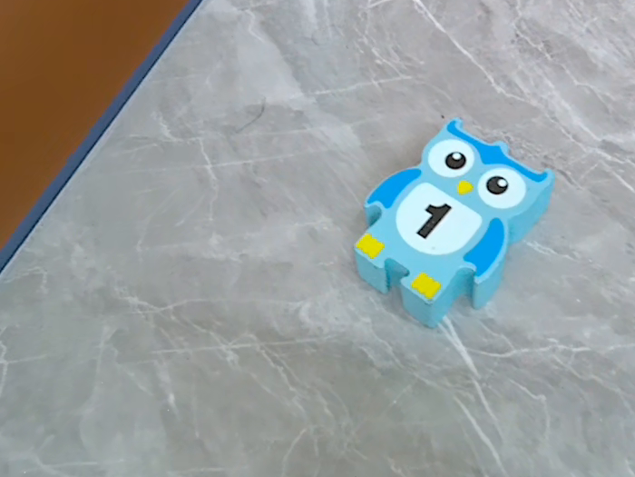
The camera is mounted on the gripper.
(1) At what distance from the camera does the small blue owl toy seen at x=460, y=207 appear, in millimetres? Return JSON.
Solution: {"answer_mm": 217}
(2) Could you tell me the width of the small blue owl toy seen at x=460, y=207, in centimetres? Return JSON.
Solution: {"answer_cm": 5.2}
